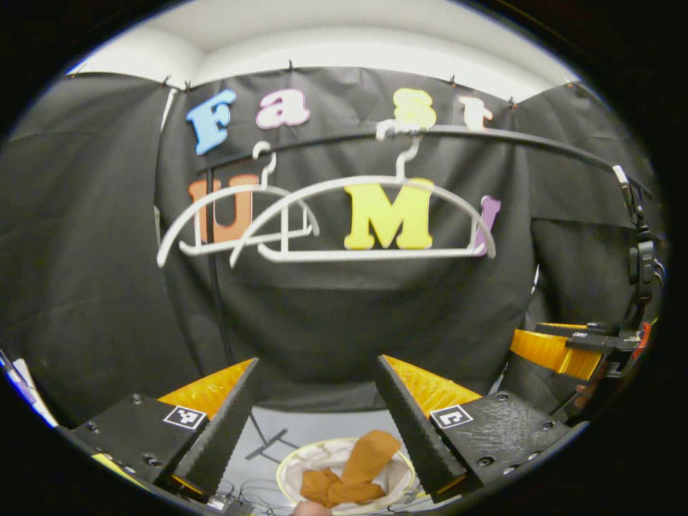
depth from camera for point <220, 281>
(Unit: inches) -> Around 30.7 in
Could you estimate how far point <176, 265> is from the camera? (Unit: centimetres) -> Around 76.8 cm
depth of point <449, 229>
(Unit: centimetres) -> Around 76.1 cm
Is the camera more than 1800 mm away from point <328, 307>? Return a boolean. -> False
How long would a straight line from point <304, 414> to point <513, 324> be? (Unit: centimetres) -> Around 119.0 cm
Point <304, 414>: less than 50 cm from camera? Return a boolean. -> False
